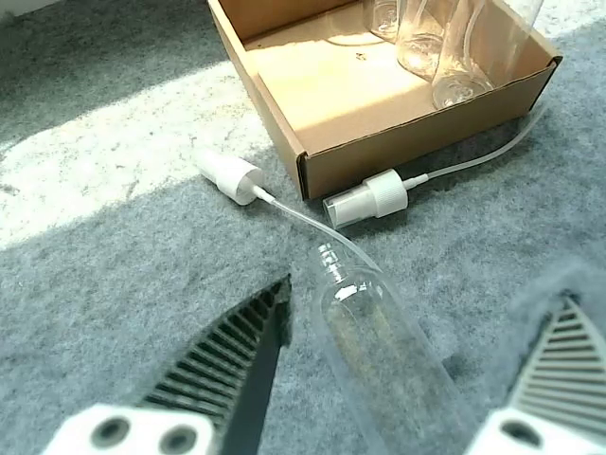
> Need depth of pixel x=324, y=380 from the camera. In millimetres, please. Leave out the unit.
199
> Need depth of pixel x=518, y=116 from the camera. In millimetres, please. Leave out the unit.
259
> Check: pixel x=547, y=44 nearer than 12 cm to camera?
No.
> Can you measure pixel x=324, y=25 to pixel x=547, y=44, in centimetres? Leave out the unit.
15.2
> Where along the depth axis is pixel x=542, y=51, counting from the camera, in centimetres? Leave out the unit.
23.2
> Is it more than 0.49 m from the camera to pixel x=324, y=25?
No.
